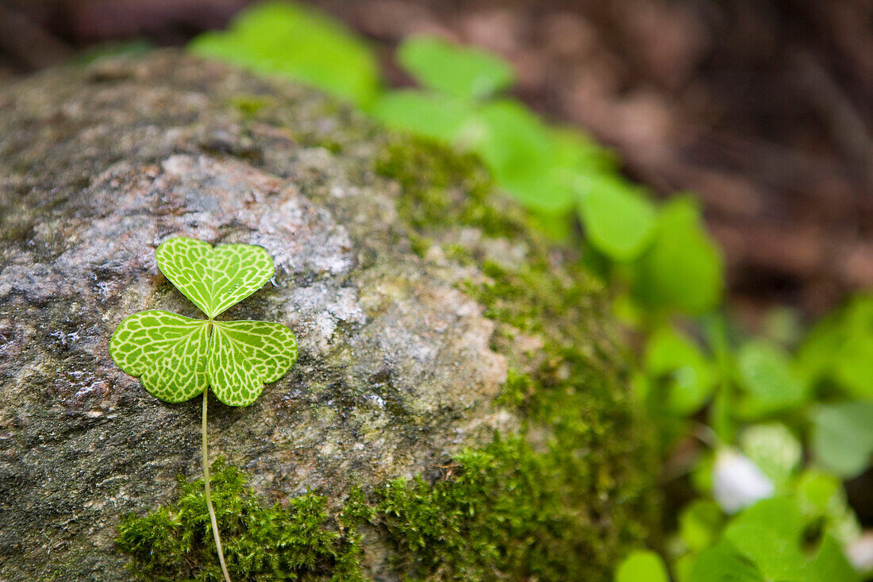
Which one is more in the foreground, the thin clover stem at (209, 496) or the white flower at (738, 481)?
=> the thin clover stem
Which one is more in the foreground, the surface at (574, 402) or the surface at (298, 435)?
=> the surface at (298, 435)
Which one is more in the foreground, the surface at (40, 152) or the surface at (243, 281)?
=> the surface at (243, 281)
